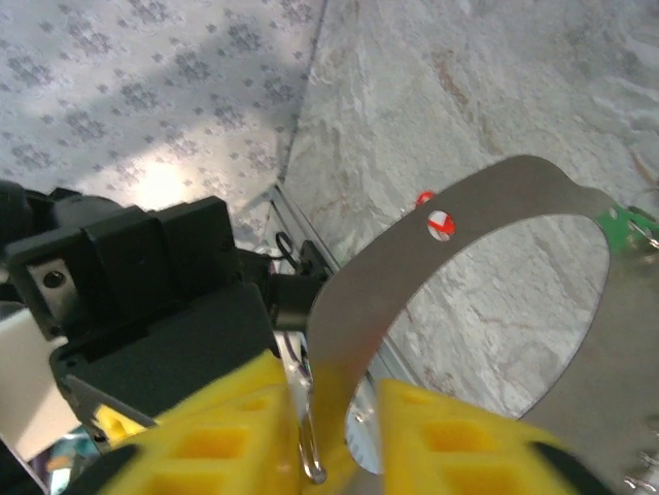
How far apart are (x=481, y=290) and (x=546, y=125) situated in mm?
102

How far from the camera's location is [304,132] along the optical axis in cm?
58.8

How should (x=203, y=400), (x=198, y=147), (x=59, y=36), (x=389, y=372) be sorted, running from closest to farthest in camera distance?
(x=203, y=400), (x=389, y=372), (x=59, y=36), (x=198, y=147)

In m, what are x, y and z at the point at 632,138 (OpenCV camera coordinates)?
(0.135, -0.049, 0.178)

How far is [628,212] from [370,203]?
0.237 meters

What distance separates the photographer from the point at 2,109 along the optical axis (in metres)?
0.528

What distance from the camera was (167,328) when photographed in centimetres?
12.2

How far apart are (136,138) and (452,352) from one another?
54.7 centimetres

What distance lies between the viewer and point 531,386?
21.1 centimetres

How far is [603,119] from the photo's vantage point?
0.623 feet

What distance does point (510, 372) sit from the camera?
22.4 cm

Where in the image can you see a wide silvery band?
(463, 205)

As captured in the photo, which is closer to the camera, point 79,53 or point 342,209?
point 342,209

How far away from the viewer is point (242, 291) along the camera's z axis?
0.136 meters

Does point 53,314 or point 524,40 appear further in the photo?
point 524,40

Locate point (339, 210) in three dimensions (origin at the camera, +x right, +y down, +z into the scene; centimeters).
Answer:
(0.9, -4.2, 45.3)

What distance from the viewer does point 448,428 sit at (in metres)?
0.071

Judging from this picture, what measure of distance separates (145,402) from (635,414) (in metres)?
0.184
